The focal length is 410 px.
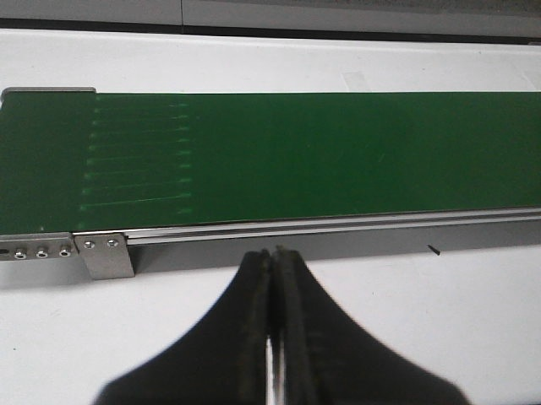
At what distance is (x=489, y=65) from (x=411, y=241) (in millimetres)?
359

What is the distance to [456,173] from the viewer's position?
373mm

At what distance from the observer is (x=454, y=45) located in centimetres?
63.5

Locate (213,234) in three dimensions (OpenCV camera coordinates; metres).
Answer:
(-0.045, 0.040, 0.321)

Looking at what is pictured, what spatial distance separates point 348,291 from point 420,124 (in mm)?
178

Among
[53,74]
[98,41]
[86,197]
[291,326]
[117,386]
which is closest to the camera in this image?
[117,386]

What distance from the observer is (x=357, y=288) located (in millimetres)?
368

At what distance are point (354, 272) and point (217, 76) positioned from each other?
0.301 m

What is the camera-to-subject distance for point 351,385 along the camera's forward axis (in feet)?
0.199

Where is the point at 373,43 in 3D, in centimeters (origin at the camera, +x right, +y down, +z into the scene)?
(15.0, -20.6, 61.2)

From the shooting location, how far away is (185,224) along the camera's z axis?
0.309 meters

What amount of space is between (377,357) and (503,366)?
1.122 ft

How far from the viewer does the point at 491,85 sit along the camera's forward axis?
0.581 meters

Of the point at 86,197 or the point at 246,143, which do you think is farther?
the point at 246,143

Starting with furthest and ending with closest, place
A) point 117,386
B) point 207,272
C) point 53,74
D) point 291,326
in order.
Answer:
point 53,74
point 207,272
point 291,326
point 117,386

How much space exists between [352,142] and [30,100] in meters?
0.290

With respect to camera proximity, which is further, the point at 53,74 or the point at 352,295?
the point at 53,74

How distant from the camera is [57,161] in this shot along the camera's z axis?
332 millimetres

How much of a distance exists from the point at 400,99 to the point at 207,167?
0.219 meters

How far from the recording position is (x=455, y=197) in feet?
1.166

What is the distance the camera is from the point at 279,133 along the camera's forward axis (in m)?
0.380

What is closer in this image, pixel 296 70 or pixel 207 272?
pixel 207 272

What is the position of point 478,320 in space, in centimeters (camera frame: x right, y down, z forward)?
(17.9, 11.8, 36.2)
